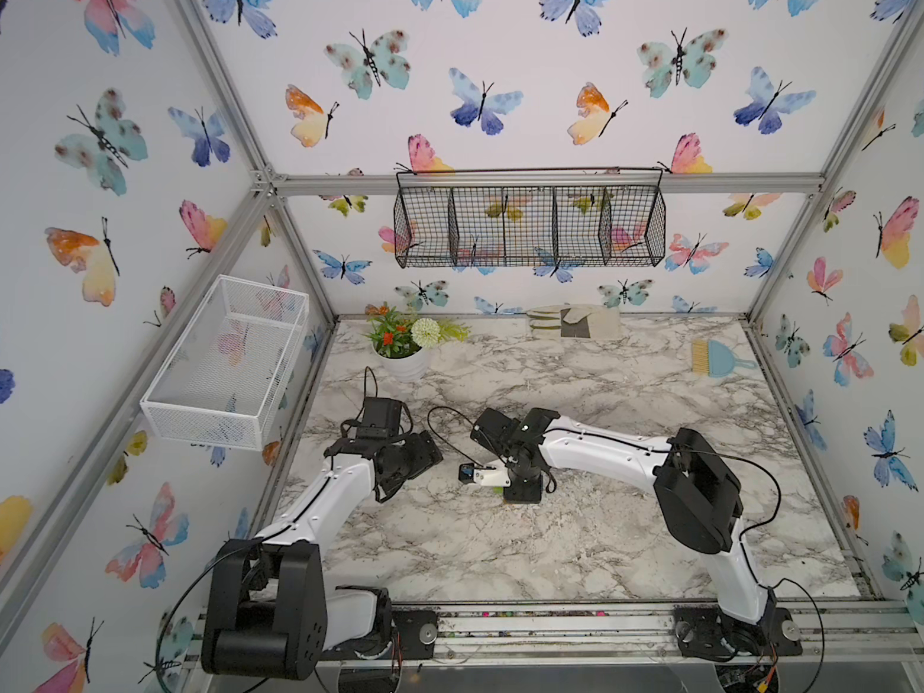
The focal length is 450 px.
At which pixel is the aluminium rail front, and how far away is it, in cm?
(647, 629), 76.5 cm
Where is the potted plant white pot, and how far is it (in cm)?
(414, 365), 104.7 cm
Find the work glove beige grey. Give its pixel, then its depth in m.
(594, 321), 1.226 m
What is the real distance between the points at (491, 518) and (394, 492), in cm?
20.8
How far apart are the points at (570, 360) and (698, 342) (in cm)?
34.3
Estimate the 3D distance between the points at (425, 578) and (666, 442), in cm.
53.7
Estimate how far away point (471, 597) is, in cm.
79.6
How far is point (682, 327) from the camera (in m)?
1.218
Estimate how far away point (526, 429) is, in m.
0.655
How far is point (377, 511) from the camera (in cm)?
89.6
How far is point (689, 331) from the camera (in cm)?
120.6
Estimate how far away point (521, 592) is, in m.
0.802
